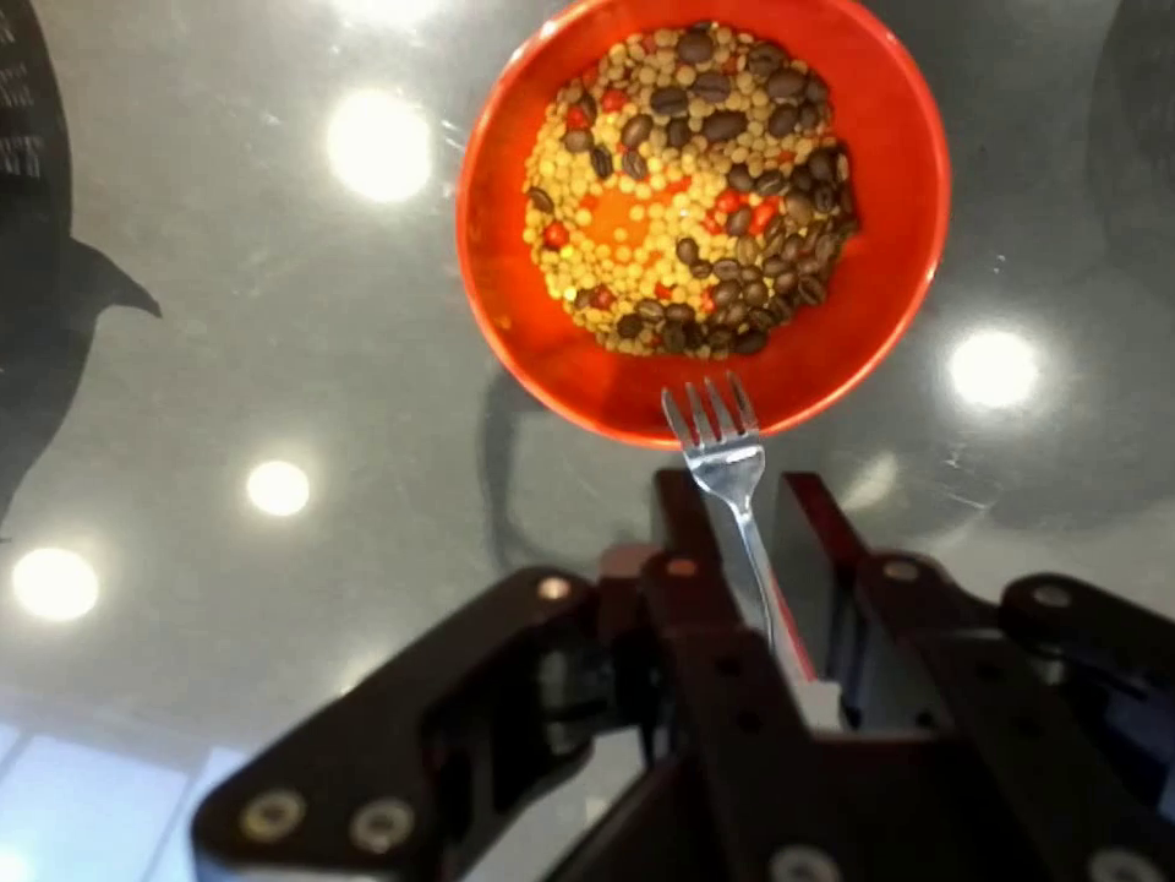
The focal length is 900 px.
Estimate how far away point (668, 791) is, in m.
0.087
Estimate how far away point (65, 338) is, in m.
0.321
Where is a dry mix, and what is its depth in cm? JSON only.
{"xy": [688, 228], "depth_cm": 29.0}
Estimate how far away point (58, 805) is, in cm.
42.3
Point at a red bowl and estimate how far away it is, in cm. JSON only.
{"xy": [596, 384], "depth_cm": 29.7}
